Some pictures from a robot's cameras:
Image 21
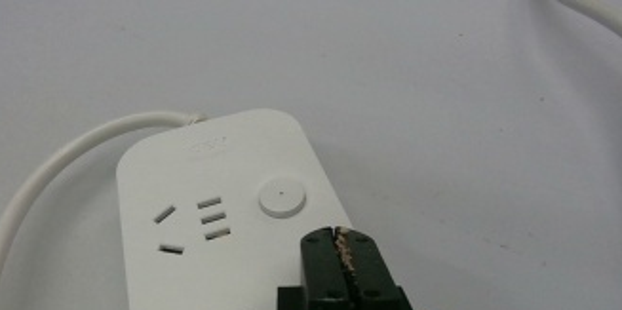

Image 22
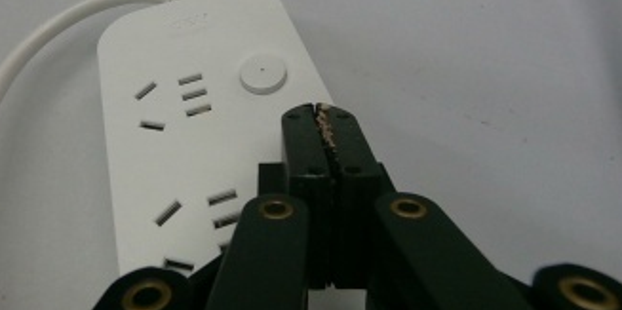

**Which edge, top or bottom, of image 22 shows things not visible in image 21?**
Bottom.

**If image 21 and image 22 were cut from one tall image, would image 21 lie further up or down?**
Up.

